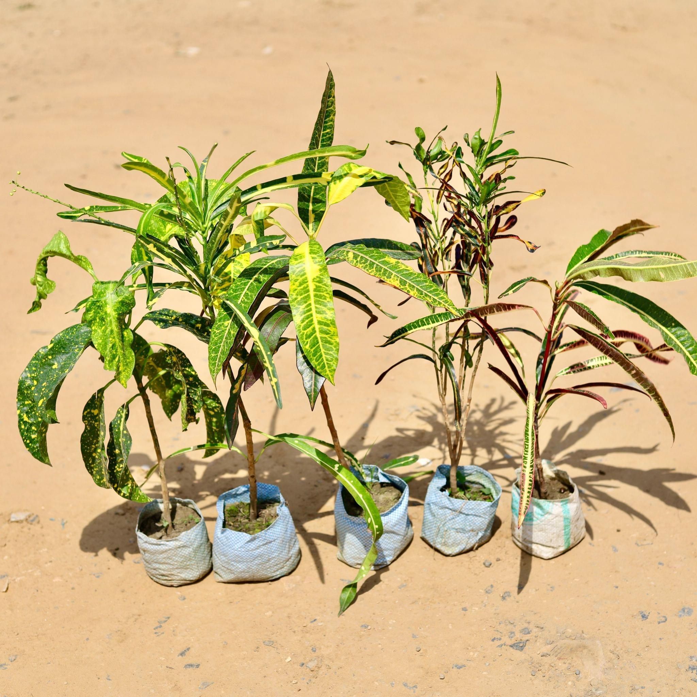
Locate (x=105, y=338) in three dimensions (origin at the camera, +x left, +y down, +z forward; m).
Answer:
(0.58, -0.02, 1.77)

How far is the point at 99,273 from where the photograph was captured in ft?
13.2

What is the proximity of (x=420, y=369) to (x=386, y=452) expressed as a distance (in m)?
0.61

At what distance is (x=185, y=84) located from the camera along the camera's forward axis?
5.83 meters

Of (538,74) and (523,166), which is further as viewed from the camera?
(538,74)

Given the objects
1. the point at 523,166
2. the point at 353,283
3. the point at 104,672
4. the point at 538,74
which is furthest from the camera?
the point at 538,74

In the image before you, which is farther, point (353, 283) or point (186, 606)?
point (353, 283)

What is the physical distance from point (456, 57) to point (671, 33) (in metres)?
2.17

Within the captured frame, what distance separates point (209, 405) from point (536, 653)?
115 cm

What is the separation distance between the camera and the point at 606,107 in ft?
18.2

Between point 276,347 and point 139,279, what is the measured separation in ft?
5.58

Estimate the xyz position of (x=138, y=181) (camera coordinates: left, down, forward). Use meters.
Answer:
(1.32, -1.05, 4.66)

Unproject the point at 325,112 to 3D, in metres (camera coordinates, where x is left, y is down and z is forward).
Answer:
(0.06, -0.60, 1.90)

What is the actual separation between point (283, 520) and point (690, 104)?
4.97 metres

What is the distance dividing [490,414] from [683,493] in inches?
30.1

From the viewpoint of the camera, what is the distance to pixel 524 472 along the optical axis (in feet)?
6.52

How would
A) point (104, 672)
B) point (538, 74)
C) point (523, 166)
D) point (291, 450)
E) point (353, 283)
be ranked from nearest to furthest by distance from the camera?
point (104, 672), point (291, 450), point (353, 283), point (523, 166), point (538, 74)

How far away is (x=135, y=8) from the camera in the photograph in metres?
7.09

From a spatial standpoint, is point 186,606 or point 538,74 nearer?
point 186,606

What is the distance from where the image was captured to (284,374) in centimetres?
335

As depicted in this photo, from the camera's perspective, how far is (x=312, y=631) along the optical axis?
215 cm

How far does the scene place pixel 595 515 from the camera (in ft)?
8.21

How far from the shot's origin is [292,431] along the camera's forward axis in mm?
2969
